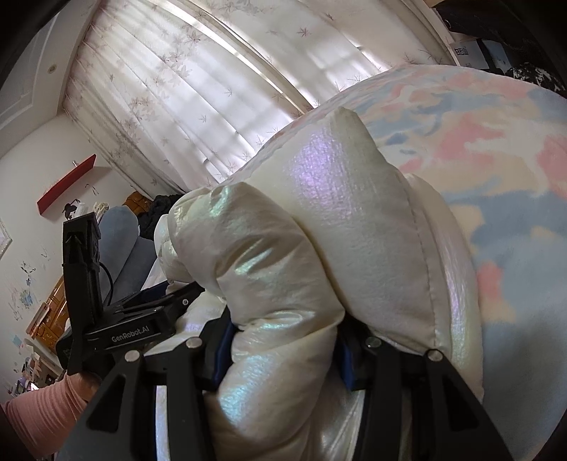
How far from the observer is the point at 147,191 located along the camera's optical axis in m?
1.538

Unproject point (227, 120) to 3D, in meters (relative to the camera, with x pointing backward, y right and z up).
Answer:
(-1.117, -0.341, 0.743)

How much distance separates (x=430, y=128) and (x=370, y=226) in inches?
8.66

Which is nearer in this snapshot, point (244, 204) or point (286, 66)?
point (244, 204)

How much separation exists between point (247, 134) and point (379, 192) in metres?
1.281

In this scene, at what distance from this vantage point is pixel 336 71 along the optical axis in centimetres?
80.9

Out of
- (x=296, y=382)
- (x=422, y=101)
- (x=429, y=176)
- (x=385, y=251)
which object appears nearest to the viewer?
(x=296, y=382)

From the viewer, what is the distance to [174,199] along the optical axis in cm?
142.4

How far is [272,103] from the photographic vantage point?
3.290ft

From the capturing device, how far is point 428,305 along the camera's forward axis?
0.087m

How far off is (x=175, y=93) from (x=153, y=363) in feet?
4.839

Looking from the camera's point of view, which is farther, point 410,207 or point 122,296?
point 122,296

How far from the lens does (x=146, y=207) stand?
5.213ft

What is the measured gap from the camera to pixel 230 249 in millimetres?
96

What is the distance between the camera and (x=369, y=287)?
0.315 ft

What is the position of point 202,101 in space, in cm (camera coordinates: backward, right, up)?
(-102.8, -48.7, 85.5)

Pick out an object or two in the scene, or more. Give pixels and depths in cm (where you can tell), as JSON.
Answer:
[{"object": "pink sleeve", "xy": [39, 418]}, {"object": "jacket", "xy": [284, 270], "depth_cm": 9.2}]
